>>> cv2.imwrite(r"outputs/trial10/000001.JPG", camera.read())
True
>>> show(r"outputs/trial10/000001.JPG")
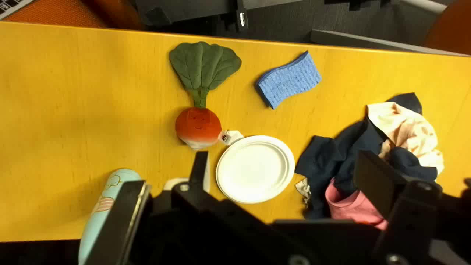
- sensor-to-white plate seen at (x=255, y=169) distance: 0.598 m
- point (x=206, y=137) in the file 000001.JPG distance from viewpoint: 0.471 m
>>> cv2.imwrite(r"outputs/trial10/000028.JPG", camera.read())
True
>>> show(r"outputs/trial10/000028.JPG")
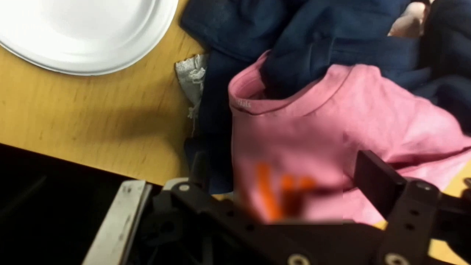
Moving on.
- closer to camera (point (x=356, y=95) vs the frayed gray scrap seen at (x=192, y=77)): point (x=356, y=95)
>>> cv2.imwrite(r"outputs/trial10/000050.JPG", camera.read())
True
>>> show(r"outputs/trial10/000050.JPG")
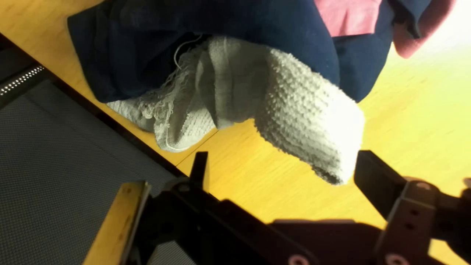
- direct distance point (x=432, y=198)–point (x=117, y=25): 0.253 m
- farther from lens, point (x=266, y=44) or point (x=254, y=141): point (x=254, y=141)
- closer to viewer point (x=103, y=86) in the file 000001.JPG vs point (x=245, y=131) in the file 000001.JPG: point (x=103, y=86) in the file 000001.JPG
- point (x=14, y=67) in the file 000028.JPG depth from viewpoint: 0.248 m
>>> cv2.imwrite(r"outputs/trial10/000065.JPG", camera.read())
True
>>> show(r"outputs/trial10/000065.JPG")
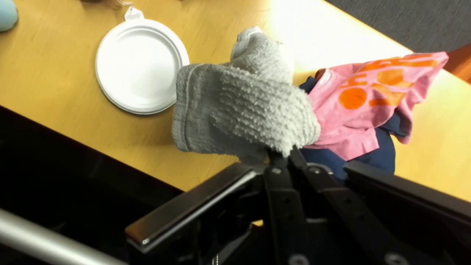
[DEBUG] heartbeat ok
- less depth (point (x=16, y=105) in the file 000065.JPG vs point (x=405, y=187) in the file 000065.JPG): point (x=405, y=187) in the file 000065.JPG
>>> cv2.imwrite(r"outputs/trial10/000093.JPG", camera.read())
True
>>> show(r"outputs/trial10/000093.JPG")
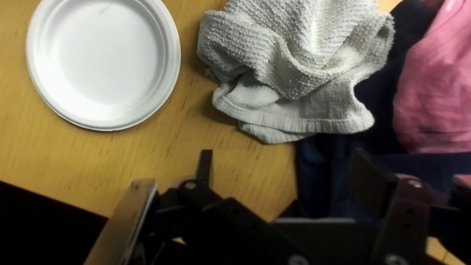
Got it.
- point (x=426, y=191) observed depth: 0.108 m
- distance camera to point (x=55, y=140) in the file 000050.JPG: 0.312 m
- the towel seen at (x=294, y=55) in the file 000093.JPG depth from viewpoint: 0.248 m
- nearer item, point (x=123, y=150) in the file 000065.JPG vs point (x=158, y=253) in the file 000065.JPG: point (x=158, y=253) in the file 000065.JPG
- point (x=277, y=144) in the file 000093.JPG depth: 0.324 m
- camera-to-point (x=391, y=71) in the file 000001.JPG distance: 0.552 m
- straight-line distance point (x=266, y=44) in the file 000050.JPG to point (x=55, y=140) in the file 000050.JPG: 0.280 m
